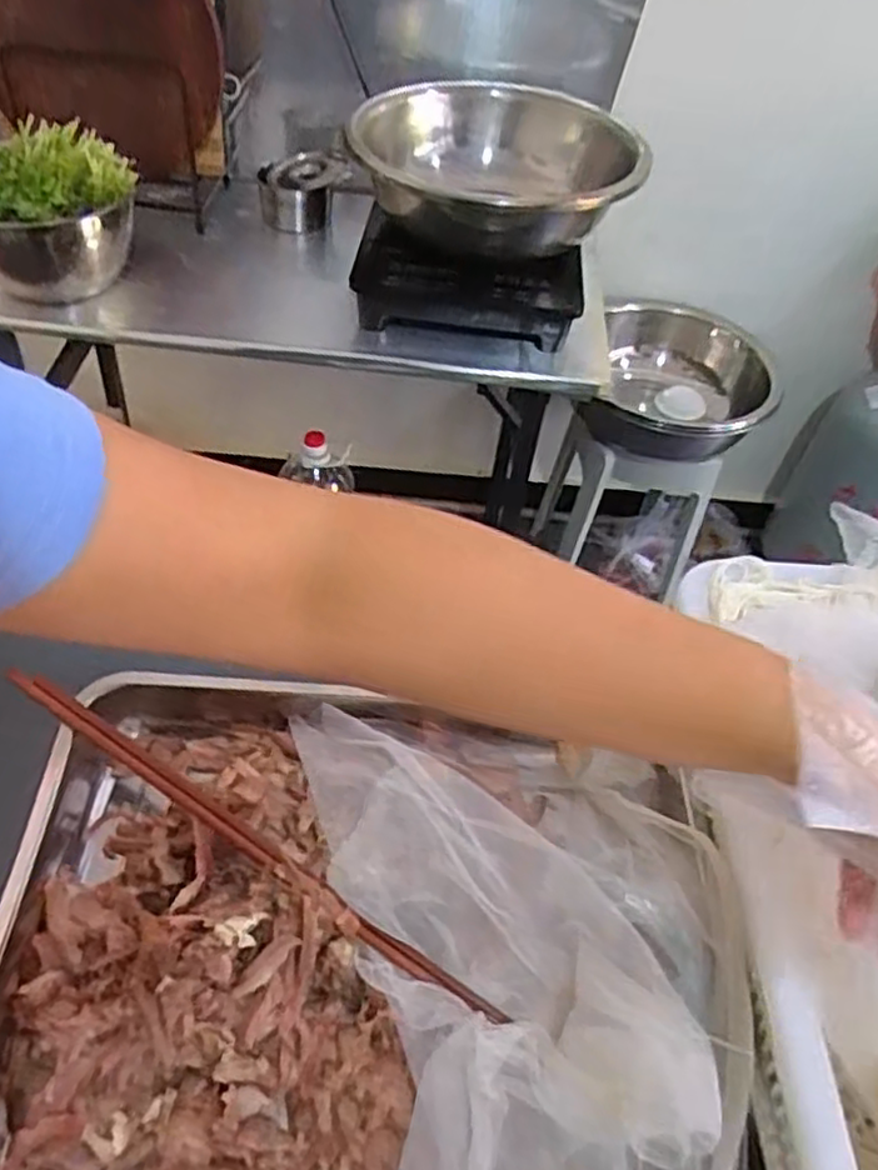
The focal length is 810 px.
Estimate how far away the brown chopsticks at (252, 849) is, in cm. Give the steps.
Endpoints: (14, 671), (489, 1020)
Actual size ≈ 37.3 cm
Size in pixels = sqrt((489 - 14)^2 + (1020 - 671)^2) = 589 px
Depth = focal length * actual size / size in pixels = 810 * 37.3 / 589 = 51.3 cm
